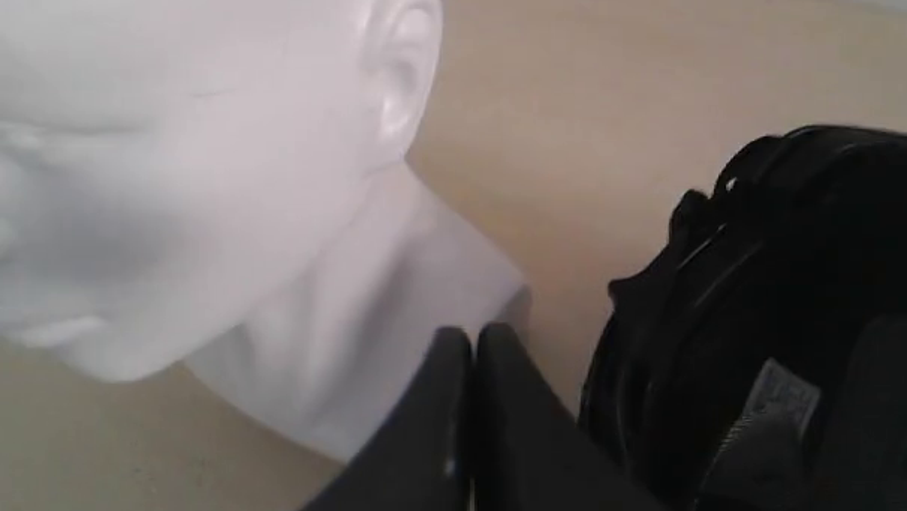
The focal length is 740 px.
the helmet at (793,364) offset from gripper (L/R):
14.1 cm to the right
